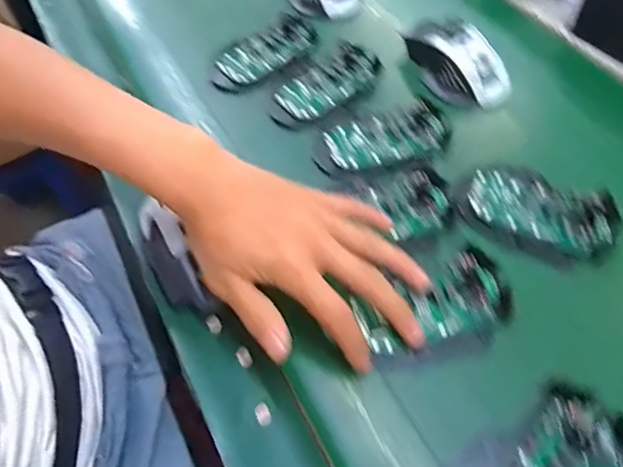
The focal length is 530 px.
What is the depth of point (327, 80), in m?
0.480
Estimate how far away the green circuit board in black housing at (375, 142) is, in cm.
44.9
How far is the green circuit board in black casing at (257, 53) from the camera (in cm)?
52.9
